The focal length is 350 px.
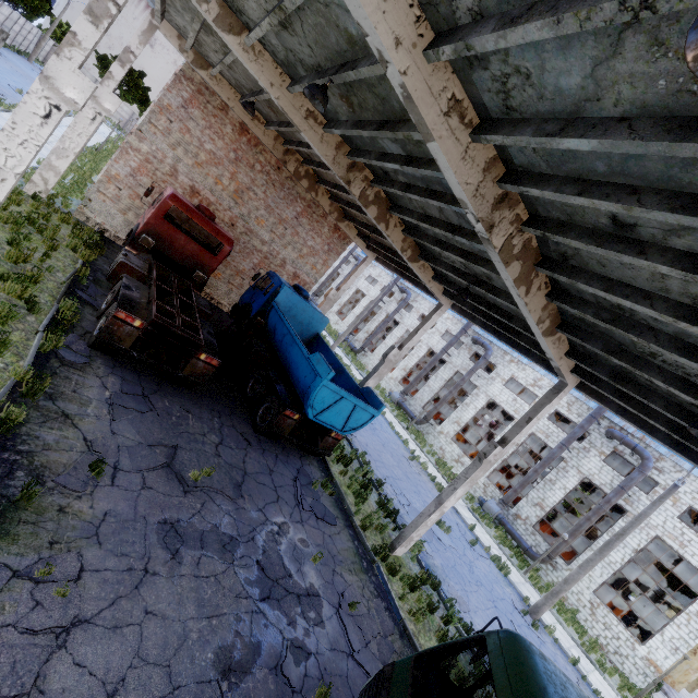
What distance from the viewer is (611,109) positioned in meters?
3.54

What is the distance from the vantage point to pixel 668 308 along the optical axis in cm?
531

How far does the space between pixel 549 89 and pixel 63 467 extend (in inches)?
338

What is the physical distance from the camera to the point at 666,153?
3.19 metres

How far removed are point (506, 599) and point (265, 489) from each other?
43.3 ft

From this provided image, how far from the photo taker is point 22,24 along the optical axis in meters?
40.1

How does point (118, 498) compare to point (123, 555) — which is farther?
point (118, 498)

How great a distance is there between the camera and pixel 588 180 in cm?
461

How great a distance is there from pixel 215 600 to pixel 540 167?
27.8 feet

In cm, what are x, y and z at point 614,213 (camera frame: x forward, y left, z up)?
(484, -368, 188)

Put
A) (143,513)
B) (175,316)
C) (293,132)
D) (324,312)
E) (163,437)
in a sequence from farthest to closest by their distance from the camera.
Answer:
(324,312) → (293,132) → (175,316) → (163,437) → (143,513)

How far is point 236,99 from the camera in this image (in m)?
14.2

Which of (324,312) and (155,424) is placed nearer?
(155,424)

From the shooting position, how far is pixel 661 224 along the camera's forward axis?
4.41 meters

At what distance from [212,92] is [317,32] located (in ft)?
35.6

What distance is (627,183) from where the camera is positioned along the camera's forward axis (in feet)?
13.9

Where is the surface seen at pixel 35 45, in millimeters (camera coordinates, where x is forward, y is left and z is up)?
(47031, 42255, 40932)

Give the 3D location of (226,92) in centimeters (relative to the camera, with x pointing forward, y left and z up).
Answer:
(1391, 489, 1023)

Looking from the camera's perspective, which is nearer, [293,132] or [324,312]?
[293,132]

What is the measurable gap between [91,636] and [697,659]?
3543 cm

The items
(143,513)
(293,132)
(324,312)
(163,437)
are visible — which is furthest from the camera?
(324,312)

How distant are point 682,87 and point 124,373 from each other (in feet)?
34.7

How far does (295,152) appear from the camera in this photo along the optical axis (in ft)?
52.5
